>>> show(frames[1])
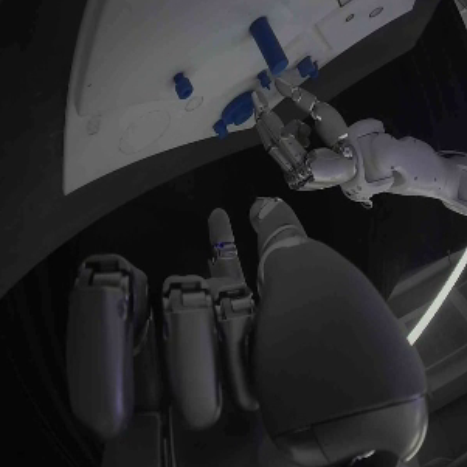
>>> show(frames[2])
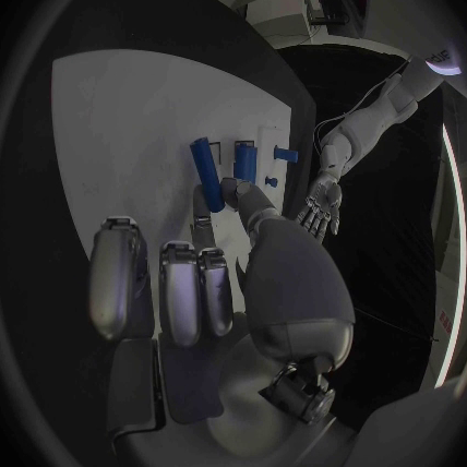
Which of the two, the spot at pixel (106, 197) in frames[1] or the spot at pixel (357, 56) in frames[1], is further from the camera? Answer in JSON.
{"value": "spot at pixel (357, 56) in frames[1]"}
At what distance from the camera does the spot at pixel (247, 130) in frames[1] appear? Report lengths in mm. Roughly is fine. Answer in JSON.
{"value_mm": 469}
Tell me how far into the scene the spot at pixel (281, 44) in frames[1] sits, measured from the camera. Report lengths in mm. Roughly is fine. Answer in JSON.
{"value_mm": 201}
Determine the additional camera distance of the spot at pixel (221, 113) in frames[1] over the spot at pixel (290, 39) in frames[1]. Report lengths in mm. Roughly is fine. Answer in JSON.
{"value_mm": 98}
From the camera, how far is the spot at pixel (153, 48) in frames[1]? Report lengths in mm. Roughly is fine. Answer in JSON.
{"value_mm": 109}
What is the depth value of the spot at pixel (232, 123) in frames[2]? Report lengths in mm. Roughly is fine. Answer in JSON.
{"value_mm": 165}
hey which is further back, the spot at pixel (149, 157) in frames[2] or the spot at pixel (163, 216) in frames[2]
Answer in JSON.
{"value": "spot at pixel (163, 216) in frames[2]"}
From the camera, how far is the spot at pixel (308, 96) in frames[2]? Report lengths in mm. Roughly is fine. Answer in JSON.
{"value_mm": 390}
